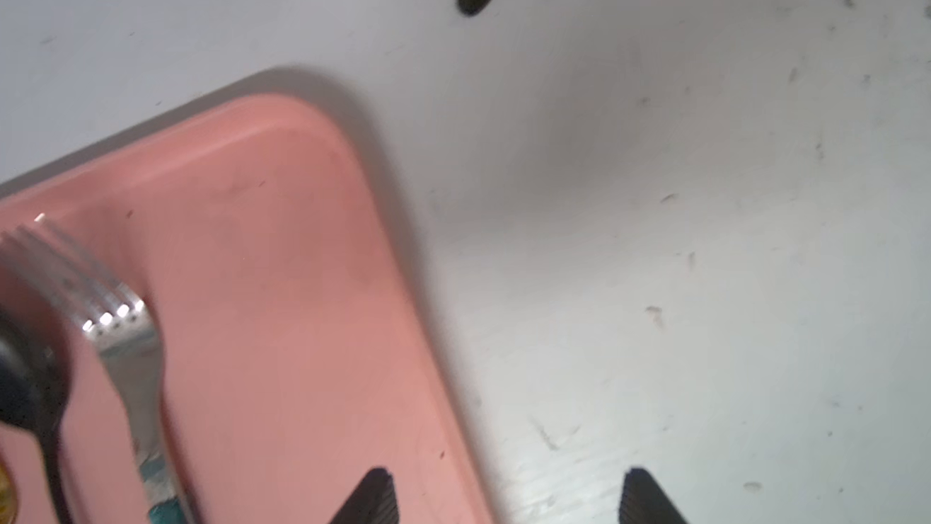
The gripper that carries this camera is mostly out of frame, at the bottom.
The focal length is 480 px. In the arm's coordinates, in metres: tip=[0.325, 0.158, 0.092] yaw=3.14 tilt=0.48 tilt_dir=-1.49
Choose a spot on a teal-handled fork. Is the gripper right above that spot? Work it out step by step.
Teal-handled fork: pixel (133, 361)
Spot straight below the gripper: (518, 371)
Gap right in the image ≈ -0.146 m
Gap up in the image ≈ 0.003 m
Image right, in the arm's axes = (cos(yaw), sin(yaw)) = (cos(3.14), sin(3.14)) = (-1.000, 0.002)
Image up, in the arm's axes = (-sin(yaw), cos(yaw)) = (-0.002, -1.000)
Move = gap right · image right + gap up · image up = -0.146 · (-1.000, 0.002) + 0.003 · (-0.002, -1.000) = (0.146, -0.003) m
New position = tip + move = (0.325, 0.158) + (0.146, -0.003) = (0.471, 0.155) m
Distance to move = √(0.146² + (-0.003)²) = 0.146 m
Lined up (within 0.02 m)? 0.146 ≥ 0.02, so no
